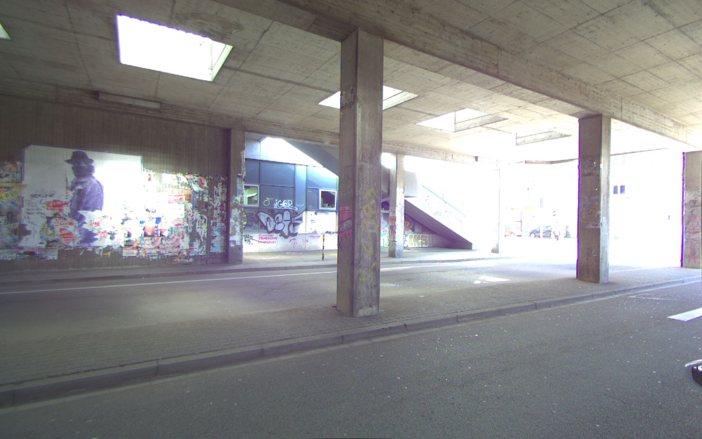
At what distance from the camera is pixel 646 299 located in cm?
721

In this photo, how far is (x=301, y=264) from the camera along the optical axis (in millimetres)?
12462

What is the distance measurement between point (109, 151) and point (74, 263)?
323cm

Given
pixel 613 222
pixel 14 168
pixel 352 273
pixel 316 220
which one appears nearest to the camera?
pixel 352 273

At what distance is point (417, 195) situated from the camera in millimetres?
18899

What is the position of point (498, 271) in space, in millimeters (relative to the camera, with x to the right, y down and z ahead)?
(4362, 1447, 10857)

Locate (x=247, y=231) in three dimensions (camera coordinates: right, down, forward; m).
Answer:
(-4.76, 0.42, 16.21)

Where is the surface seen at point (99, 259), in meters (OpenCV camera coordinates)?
(-7.40, 1.05, 10.49)

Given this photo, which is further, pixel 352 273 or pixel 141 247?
pixel 141 247

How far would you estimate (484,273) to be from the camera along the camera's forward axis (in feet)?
34.6

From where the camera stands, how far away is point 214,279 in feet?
29.4

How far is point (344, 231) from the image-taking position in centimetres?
541

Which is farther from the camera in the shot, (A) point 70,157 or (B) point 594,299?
(A) point 70,157

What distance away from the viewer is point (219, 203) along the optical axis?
1223cm

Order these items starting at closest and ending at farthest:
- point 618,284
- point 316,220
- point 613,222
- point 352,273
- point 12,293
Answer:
point 352,273 → point 12,293 → point 618,284 → point 316,220 → point 613,222

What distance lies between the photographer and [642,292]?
26.0 ft

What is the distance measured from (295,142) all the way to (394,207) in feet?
16.4

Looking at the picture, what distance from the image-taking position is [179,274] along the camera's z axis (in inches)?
394

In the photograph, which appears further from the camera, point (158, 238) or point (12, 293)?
point (158, 238)

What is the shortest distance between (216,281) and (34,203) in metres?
5.75

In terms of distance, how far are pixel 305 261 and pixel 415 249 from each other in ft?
24.6

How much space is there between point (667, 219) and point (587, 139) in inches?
1526

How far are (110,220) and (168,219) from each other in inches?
59.6
